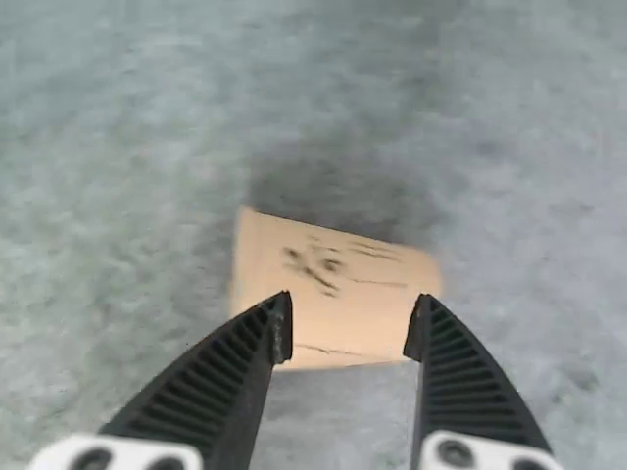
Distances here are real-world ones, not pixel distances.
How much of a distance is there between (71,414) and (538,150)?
0.941 feet

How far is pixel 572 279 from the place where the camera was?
0.773ft

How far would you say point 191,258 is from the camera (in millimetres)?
232

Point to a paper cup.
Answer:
(328, 269)

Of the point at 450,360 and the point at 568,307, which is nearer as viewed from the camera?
the point at 450,360

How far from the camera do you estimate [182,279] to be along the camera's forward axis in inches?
9.22

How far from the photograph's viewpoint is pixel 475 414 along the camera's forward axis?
8.5 centimetres

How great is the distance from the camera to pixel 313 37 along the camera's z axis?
207mm

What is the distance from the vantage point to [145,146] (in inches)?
8.57

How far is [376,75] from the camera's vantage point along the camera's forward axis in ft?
0.693

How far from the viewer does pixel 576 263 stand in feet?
0.767

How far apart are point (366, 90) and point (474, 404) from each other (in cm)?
16.1

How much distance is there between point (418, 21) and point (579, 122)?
9.3 centimetres

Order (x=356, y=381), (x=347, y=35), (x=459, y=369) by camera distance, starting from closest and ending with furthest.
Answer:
(x=459, y=369) < (x=347, y=35) < (x=356, y=381)

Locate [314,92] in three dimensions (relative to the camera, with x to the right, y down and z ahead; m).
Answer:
(0.003, -0.066, 0.213)

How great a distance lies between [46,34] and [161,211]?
0.313 ft

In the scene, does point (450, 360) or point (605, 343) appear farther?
point (605, 343)

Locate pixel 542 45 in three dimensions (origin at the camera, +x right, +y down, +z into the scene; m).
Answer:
(0.109, -0.087, 0.209)
